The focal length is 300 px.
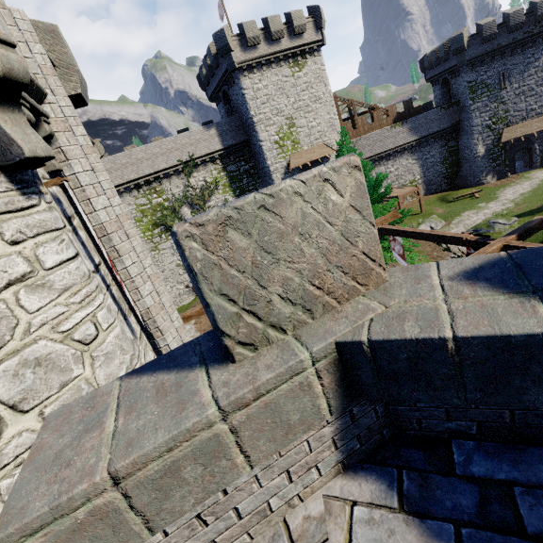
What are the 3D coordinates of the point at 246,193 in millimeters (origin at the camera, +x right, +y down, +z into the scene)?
(-2824, -8858, 33760)

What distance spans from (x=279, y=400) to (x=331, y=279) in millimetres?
868

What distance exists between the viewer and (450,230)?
28872mm

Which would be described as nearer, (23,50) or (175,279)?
(23,50)

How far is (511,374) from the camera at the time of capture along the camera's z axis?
1613 mm

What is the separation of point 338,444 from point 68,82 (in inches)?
450

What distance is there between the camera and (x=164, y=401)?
1937 millimetres

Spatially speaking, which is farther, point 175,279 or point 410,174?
point 410,174

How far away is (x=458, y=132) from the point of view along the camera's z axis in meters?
37.5

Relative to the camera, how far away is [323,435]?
2095mm

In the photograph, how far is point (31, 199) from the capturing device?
4102 millimetres

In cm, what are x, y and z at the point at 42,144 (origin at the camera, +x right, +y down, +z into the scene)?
(-305, -170, 396)

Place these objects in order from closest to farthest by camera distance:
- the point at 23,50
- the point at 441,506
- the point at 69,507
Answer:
the point at 69,507, the point at 441,506, the point at 23,50

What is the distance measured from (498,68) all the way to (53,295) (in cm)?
4631

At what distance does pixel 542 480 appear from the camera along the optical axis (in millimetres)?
1817

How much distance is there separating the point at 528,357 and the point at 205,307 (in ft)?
5.75

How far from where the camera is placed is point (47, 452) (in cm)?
188

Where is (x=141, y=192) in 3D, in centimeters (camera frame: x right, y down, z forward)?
(-1298, -794, 2987)

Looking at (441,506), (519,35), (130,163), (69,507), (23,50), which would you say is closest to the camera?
(69,507)

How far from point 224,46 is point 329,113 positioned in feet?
40.6

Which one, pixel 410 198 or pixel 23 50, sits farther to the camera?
pixel 410 198

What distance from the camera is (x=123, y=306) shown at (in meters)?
6.01

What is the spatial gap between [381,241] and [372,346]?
1588cm
